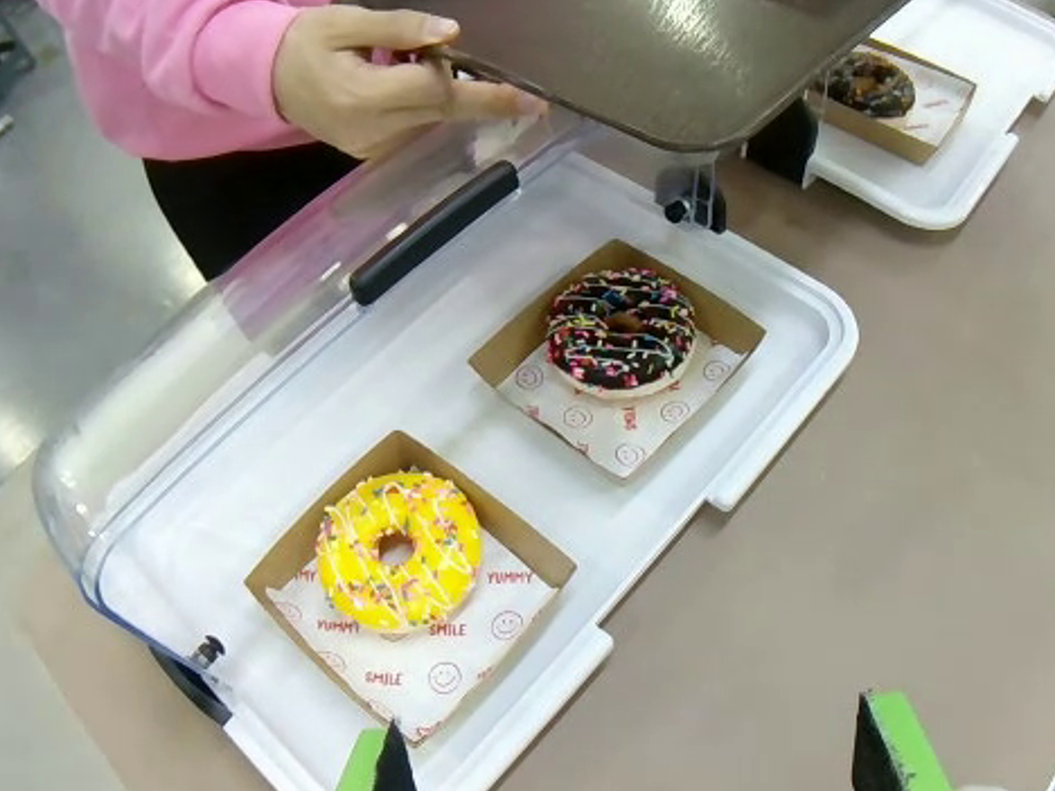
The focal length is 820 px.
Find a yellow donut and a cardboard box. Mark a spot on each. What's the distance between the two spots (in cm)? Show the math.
Yellow donut: at (418, 510), depth: about 44.3 cm
Cardboard box: at (618, 433), depth: about 50.2 cm
Gap across the image: about 12.0 cm
Depth gap = 50.2 - 44.3 = 5.9 cm
Straight-line distance = sqrt(gap across the image^2 + depth gap^2) = sqrt(12.0^2 + 5.9^2) = 13.4 cm
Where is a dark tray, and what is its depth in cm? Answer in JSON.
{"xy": [672, 37], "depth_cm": 38.3}
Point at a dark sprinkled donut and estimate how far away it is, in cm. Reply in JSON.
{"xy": [869, 84], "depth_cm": 64.2}
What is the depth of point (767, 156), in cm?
62.0
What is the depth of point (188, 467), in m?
0.299
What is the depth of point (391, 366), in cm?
53.2
